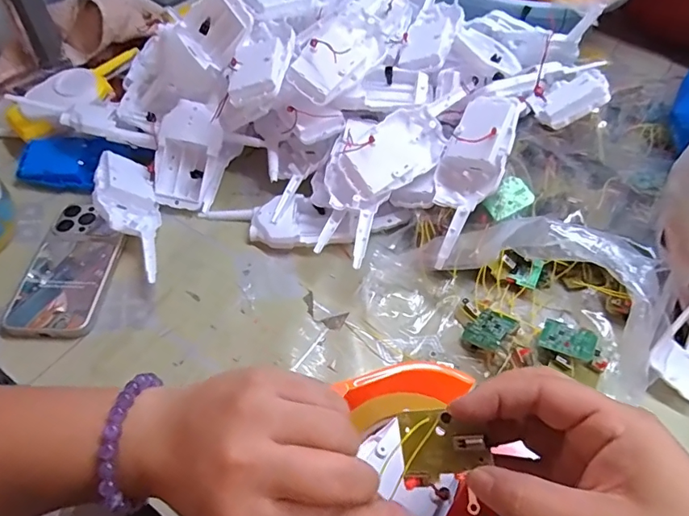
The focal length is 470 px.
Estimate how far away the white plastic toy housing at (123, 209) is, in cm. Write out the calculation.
Edges: (113, 152), (150, 283)
Real size ≈ 13.1 cm
Size in pixels = √((150 - 113)² + (283 - 152)²) = 136 px
Distance from the camera = focal length · real size / size in pixels = 470 · 13.1 / 136 = 45.3 cm
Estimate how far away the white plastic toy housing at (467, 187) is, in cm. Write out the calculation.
Edges: (509, 98), (434, 268)
Real size ≈ 17.2 cm
Size in pixels = √((509 - 434)² + (268 - 98)²) = 186 px
Distance from the camera = focal length · real size / size in pixels = 470 · 17.2 / 186 = 43.5 cm
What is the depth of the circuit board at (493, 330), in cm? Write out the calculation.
Edges: (472, 348), (505, 315)
Real size ≈ 4.1 cm
Size in pixels = √((505 - 472)² + (348 - 315)²) = 47 px
Distance from the camera = focal length · real size / size in pixels = 470 · 4.1 / 47 = 41.0 cm
